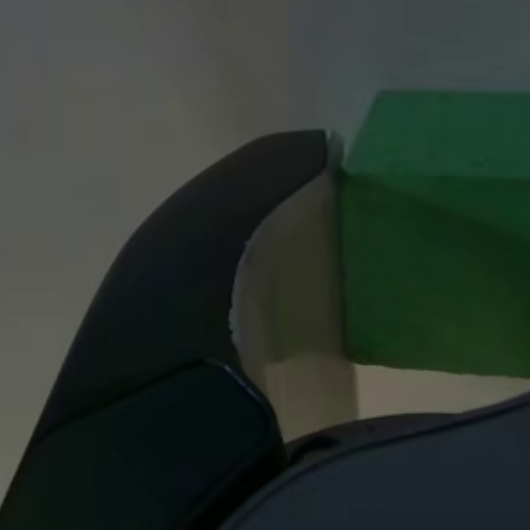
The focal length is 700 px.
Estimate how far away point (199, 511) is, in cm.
6.1
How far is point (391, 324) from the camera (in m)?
0.12
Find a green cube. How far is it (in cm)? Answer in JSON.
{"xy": [464, 187], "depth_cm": 10.4}
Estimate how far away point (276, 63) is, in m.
0.14
